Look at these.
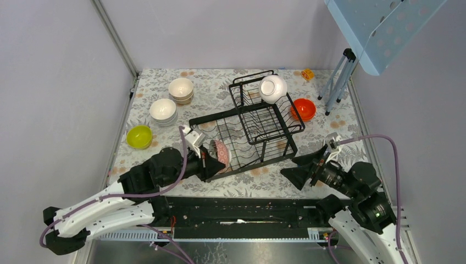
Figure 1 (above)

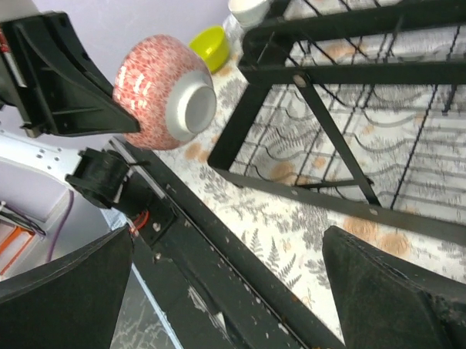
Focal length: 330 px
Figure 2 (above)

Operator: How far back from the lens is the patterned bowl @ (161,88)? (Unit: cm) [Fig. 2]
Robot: 28.9 centimeters
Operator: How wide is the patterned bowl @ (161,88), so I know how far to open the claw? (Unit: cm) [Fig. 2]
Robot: 8.7 centimeters
